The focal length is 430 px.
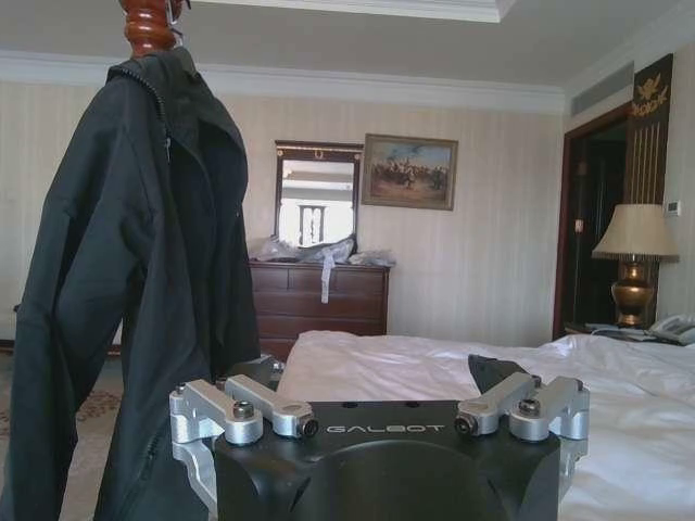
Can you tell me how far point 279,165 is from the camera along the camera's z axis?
3681 mm

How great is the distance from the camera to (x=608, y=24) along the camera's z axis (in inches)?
109.97

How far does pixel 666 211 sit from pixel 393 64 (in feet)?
7.320

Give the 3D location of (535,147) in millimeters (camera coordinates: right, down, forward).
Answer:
(1684, -1078, 3849)

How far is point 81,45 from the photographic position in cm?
332.9

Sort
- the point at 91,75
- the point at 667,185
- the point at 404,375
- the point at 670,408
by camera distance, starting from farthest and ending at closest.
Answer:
the point at 91,75 > the point at 667,185 > the point at 404,375 > the point at 670,408

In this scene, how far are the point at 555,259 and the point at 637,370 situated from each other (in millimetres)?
2738

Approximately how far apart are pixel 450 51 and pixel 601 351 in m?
2.563

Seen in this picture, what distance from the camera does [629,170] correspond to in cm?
294.2

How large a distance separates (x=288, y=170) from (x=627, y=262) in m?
2.597

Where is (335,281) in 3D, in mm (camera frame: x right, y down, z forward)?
(-110, 118, 3294)

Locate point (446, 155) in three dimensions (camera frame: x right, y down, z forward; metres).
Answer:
(0.865, -0.982, 3.797)

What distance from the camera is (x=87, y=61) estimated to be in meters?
3.555

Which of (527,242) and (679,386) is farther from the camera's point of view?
(527,242)

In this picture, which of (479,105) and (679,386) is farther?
(479,105)

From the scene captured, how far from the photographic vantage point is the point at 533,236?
3.874 metres

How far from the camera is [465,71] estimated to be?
3.548 m

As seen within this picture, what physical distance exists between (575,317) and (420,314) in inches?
53.70

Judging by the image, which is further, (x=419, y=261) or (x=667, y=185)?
(x=419, y=261)

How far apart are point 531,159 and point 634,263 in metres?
1.619

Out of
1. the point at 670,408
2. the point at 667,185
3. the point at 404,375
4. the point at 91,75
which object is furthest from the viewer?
the point at 91,75

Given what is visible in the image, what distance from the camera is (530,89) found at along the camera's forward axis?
3.821m

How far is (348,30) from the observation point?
2.989 m
